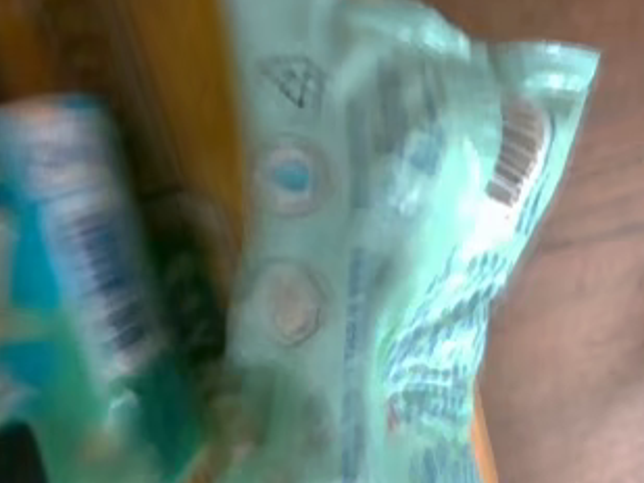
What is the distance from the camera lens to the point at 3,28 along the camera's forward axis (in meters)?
0.139

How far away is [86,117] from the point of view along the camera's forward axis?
126mm

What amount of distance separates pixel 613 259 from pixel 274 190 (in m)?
0.129

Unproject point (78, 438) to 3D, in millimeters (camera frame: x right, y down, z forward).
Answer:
(-42, 34, 122)

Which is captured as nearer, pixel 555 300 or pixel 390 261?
pixel 390 261

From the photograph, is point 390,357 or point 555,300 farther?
point 555,300

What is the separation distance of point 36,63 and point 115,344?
0.197 feet

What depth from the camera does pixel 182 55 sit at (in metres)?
0.136

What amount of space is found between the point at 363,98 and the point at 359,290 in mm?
34

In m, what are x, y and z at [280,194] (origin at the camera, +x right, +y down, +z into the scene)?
(-0.007, -0.008, 0.122)

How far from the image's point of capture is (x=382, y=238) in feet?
0.390

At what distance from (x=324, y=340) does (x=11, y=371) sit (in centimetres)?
5.2

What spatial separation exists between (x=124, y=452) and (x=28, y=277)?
36mm

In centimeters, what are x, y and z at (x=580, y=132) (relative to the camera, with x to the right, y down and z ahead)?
(7.6, -3.2, 19.3)

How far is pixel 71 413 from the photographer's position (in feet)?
0.398

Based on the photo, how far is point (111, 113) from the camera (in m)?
0.138

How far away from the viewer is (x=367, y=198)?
0.389 feet

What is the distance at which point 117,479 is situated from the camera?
0.126m

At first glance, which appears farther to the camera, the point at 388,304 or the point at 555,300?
the point at 555,300

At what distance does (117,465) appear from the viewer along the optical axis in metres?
0.126
